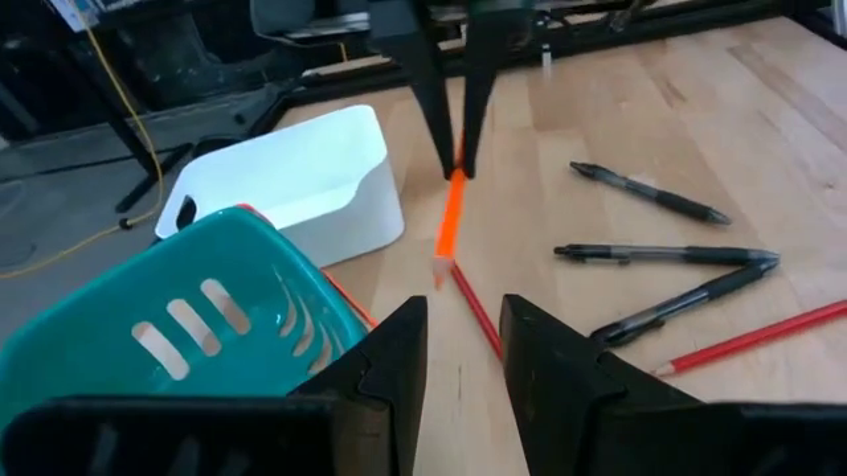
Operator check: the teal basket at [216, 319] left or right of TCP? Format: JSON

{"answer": "left"}

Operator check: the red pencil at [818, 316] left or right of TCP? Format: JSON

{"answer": "right"}

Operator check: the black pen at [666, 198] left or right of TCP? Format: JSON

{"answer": "right"}

